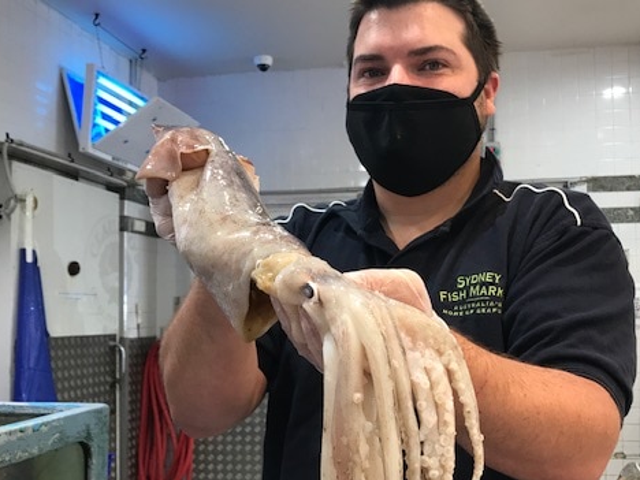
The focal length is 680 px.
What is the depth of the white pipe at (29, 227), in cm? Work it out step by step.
Edge pixels: (30, 192), (28, 262)
Real size: about 38.6 cm
Size in the image = sqrt((30 - 28)^2 + (262 - 192)^2) = 70 px
Depth = focal length * real size / size in the image = 680 * 38.6 / 70 = 375.0 cm
